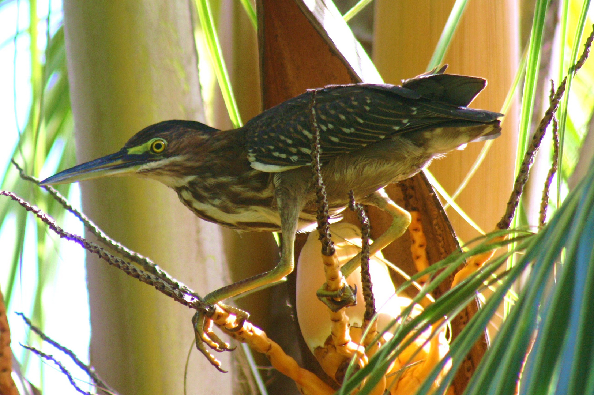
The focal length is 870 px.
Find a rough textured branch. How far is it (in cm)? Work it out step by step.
Pixel: (101, 234)
Edge pixels: (11, 161), (196, 296)
Span in the image = sqrt((196 - 11)**2 + (296 - 161)**2) = 229 px
True span ~ 15.5 cm
Depth = focal length * true span / span in the image = 870 * 15.5 / 229 = 58.9 cm
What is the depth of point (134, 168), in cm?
71.0
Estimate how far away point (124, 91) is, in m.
0.757
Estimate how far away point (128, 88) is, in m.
0.758
